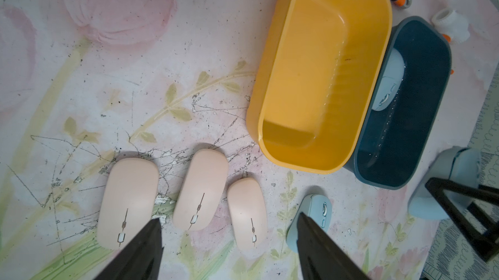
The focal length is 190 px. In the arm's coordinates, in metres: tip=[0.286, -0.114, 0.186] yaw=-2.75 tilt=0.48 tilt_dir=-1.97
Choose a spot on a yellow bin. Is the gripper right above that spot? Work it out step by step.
Yellow bin: at (331, 21)
Going straight down, the gripper lands at: (186, 146)
Offset right in the image ≈ 0.229 m
Offset up in the image ≈ 0.170 m
Image right, in the arm's axes = (cos(yaw), sin(yaw)) = (cos(-2.75), sin(-2.75)) = (-0.924, -0.382)
Image up, in the arm's axes = (-sin(yaw), cos(yaw)) = (0.382, -0.924)
Move = offset right · image right + offset up · image up = 0.229 · (-0.924, -0.382) + 0.170 · (0.382, -0.924) = (-0.147, -0.245) m
Target = tip + move = (0.286, -0.114) + (-0.147, -0.245) = (0.139, -0.359) m
Length of the move = √((-0.147)² + (-0.245)²) = 0.286 m
Lined up (within 0.02 m)? 0.286 ≥ 0.02, so no
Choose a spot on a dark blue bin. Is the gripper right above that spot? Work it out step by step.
Dark blue bin: at (383, 161)
Going straight down, the gripper lands at: (186, 146)
Offset right in the image ≈ 0.370 m
Offset up in the image ≈ -0.058 m
Image right, in the arm's axes = (cos(yaw), sin(yaw)) = (cos(-2.75), sin(-2.75)) = (-0.924, -0.382)
Image up, in the arm's axes = (-sin(yaw), cos(yaw)) = (0.382, -0.924)
Move = offset right · image right + offset up · image up = 0.370 · (-0.924, -0.382) + (-0.058) · (0.382, -0.924) = (-0.364, -0.088) m
Target = tip + move = (0.286, -0.114) + (-0.364, -0.088) = (-0.078, -0.202) m
Length of the move = √((-0.364)² + (-0.088)²) = 0.374 m
Lined up (within 0.02 m)? 0.374 ≥ 0.02, so no
